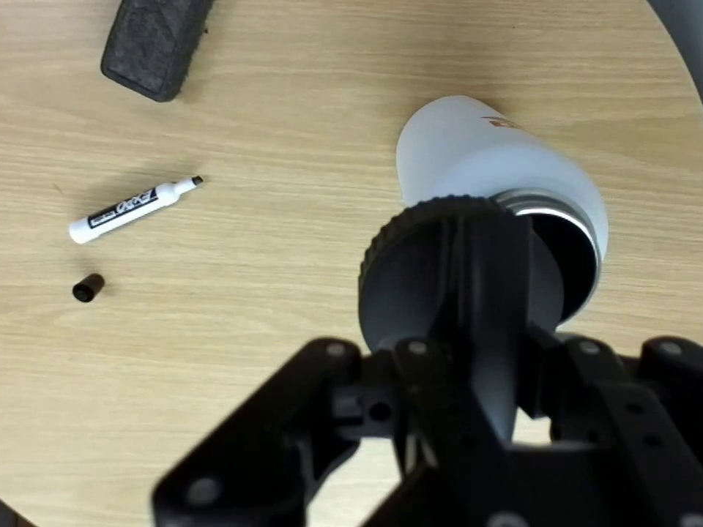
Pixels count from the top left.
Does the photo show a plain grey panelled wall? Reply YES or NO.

NO.

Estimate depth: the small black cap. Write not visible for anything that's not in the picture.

18.1 inches.

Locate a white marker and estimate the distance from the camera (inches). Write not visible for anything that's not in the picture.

(130, 211), 17.3 inches

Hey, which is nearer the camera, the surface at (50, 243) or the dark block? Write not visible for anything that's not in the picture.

The dark block.

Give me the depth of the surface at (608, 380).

4.4 inches.

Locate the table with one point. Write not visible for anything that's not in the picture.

(227, 329)

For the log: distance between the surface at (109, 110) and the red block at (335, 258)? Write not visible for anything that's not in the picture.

not visible

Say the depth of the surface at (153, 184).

17.6 inches.

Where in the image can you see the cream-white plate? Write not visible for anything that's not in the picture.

not visible

